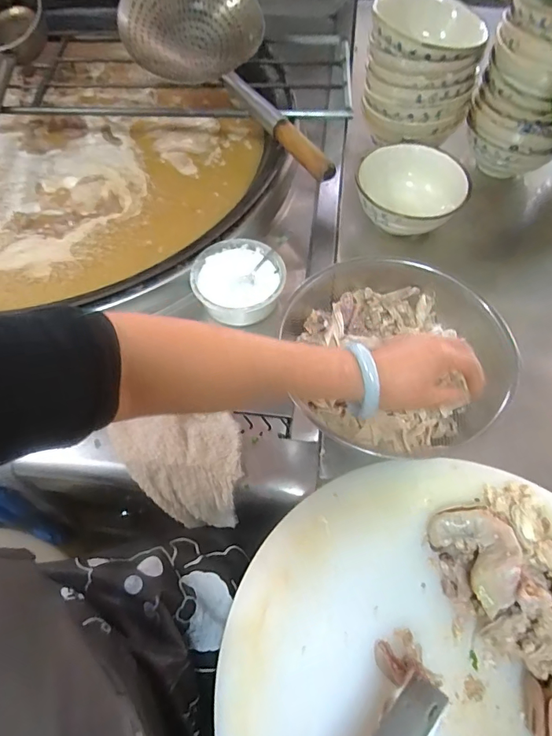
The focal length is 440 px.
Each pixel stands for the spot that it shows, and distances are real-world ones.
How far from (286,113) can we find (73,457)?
0.613 m

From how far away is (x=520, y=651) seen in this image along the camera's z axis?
1.225ft

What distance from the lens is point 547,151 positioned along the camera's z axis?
0.600 metres

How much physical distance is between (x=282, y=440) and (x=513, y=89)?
1.677 feet

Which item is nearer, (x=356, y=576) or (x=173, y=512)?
(x=356, y=576)

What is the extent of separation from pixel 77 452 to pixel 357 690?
0.413m

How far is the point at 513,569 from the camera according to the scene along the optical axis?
0.392m

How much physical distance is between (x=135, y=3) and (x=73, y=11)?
22.3cm

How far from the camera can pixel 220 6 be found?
2.334 ft

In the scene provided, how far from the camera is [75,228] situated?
750mm

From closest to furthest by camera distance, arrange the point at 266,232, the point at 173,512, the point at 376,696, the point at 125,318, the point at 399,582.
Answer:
the point at 125,318 < the point at 376,696 < the point at 399,582 < the point at 173,512 < the point at 266,232

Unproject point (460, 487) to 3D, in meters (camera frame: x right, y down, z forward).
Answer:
(0.197, 0.131, 0.475)

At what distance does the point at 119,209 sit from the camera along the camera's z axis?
766 mm

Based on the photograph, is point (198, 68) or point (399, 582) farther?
point (198, 68)

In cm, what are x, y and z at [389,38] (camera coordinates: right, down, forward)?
(13.4, -39.1, 56.1)

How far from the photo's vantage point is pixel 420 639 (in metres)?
0.408

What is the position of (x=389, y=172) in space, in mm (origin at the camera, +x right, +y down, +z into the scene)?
(160, -276, 657)

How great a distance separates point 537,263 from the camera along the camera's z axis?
0.687 meters

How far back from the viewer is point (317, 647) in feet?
1.350

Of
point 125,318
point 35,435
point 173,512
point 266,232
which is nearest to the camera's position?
point 35,435

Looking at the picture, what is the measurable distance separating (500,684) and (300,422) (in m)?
0.357

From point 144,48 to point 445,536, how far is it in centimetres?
84.9

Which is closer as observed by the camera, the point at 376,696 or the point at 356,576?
the point at 376,696
